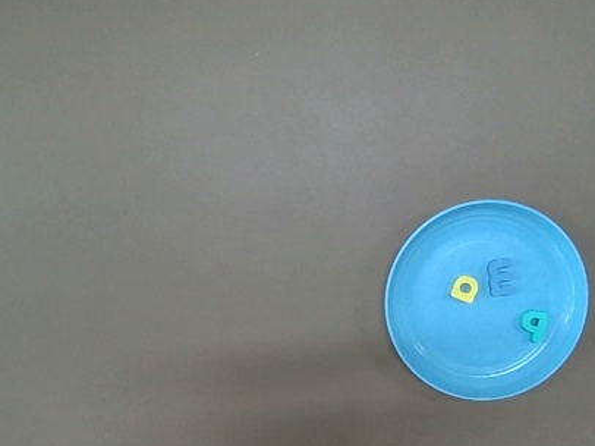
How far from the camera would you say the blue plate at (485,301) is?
From where the picture was taken, the blue plate at (485,301) is about 57 cm away.
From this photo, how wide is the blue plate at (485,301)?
The width of the blue plate at (485,301) is 20 cm.
